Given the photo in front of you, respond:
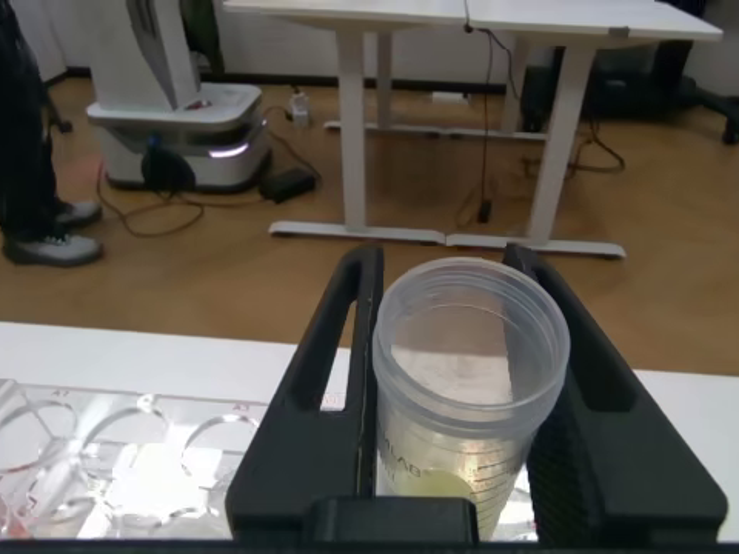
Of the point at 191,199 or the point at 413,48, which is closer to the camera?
the point at 191,199

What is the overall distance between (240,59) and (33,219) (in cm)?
193.3

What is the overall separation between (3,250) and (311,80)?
2.022 metres

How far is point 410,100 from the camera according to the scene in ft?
9.329

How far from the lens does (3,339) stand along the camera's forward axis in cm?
33.5

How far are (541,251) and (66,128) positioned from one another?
2289 mm

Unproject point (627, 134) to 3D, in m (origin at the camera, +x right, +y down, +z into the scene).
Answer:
(1.311, -0.723, 2.445)

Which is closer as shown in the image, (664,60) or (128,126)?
(128,126)

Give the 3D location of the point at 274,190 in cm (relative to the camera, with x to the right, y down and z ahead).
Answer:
(-34.6, -32.2, 188.6)

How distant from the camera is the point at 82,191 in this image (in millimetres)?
1992

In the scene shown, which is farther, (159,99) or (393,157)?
(393,157)

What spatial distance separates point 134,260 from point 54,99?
5.949 feet

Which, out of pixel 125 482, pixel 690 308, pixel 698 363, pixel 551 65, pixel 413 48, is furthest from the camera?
pixel 413 48

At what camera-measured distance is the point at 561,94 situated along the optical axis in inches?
52.19

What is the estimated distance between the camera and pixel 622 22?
115.0 cm

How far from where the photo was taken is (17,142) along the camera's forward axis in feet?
4.523

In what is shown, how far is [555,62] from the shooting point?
2.435m

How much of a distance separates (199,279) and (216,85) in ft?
3.196

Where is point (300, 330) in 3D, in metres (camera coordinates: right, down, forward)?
(-0.181, 0.143, 1.358)

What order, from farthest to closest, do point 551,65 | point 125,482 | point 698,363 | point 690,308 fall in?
point 551,65 → point 690,308 → point 698,363 → point 125,482

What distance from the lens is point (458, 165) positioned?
2169mm

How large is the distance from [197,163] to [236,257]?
0.486 m

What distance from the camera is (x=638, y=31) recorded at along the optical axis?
1.112 meters
